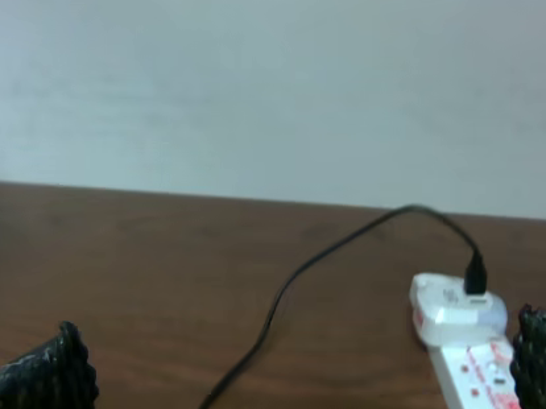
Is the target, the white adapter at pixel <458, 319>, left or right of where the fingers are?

I'd say right.

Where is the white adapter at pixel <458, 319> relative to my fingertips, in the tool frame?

It's 12.7 cm to the right, 14.4 cm down and 19.3 cm forward in the gripper's frame.

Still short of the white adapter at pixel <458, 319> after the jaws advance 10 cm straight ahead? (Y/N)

Y

